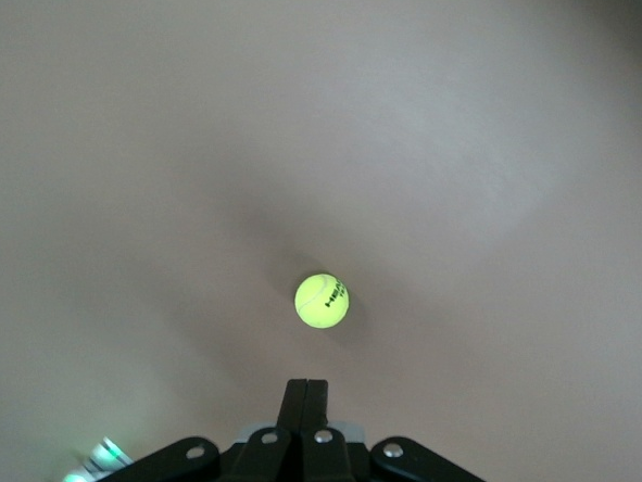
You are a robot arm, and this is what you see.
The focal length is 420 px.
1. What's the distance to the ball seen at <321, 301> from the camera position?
about 0.52 metres
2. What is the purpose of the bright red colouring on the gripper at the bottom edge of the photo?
The gripper is black, not red.
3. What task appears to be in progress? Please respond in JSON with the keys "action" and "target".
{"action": "approach, apparently to grasp", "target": "tennis ball"}
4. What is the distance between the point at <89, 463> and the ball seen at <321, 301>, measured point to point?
about 0.46 metres
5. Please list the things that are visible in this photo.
A yellow-green tennis ball, a plain greyish surface, a black gripper and a shiny, green-lit object at the lower left are visible.
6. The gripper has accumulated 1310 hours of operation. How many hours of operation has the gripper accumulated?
The gripper has accumulated 1310 hours of operation.
